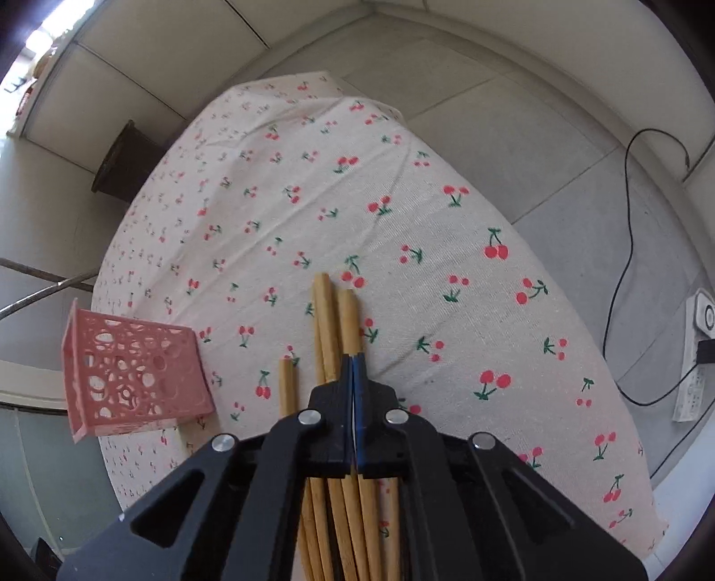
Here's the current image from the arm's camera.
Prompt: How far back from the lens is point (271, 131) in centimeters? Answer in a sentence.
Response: That's 20.2 cm.

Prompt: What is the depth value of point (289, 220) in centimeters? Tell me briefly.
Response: Looks like 17.3 cm.

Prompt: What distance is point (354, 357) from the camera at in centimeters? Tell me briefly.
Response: Looks like 11.7 cm.

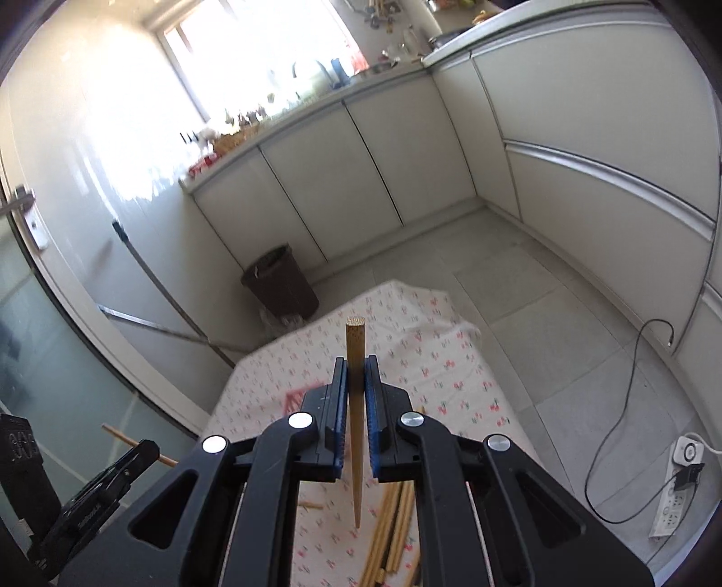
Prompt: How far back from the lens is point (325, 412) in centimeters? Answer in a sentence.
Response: That's 8.8 cm.

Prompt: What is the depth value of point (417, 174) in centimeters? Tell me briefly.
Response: Looks like 113.6 cm.

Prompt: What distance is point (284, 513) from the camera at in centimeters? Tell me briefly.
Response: Looks like 4.7 cm.

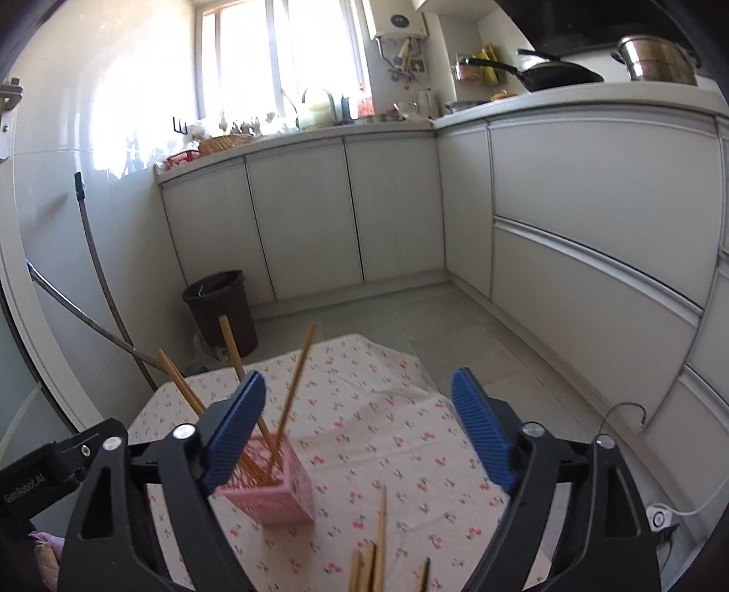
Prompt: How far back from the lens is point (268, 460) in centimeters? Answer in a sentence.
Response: That's 24.8 cm.

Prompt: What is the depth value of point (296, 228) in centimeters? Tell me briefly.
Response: Looks like 111.2 cm.

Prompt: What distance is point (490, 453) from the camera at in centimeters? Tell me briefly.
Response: Looks like 7.3 cm.

